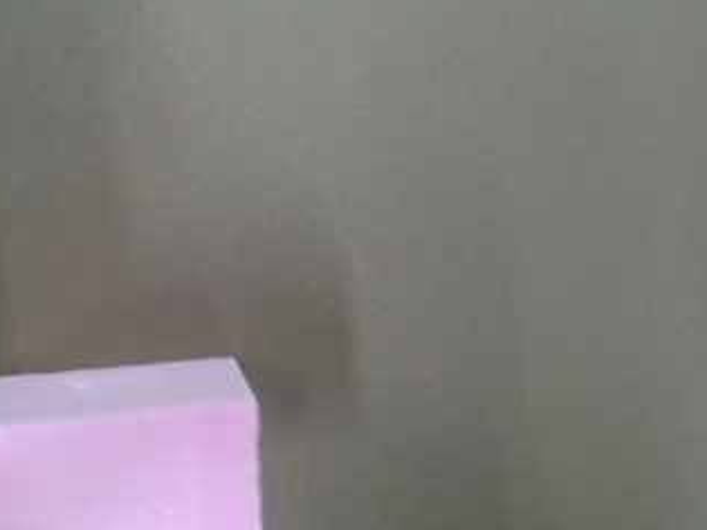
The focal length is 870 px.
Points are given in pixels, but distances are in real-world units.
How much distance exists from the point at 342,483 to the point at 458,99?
10.0 cm

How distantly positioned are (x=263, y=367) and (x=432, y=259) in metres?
0.050

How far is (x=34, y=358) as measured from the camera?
0.203m

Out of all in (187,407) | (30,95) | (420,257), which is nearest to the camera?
(187,407)

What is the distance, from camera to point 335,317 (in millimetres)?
218

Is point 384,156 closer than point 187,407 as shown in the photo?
No

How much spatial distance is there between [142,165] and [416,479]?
10.4cm

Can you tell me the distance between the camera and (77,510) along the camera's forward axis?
148 millimetres

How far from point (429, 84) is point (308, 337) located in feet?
0.229

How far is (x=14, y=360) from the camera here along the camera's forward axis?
20.2cm

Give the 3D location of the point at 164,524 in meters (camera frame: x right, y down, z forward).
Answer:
(-0.034, 0.046, 0.152)

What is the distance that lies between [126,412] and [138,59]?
0.094m

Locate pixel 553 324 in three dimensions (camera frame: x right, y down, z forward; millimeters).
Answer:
(50, 15, 229)

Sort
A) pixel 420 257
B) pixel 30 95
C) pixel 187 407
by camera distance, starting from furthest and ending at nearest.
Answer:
1. pixel 420 257
2. pixel 30 95
3. pixel 187 407

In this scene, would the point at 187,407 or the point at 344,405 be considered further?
the point at 344,405

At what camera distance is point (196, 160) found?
20.9 centimetres

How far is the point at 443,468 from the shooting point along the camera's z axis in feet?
0.737

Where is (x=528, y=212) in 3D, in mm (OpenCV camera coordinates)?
(43, -13, 227)

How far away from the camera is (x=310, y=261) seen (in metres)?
0.216

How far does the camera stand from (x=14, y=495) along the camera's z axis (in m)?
0.145

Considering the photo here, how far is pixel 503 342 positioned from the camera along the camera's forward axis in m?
0.227

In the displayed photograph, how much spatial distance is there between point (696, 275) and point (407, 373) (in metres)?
0.080
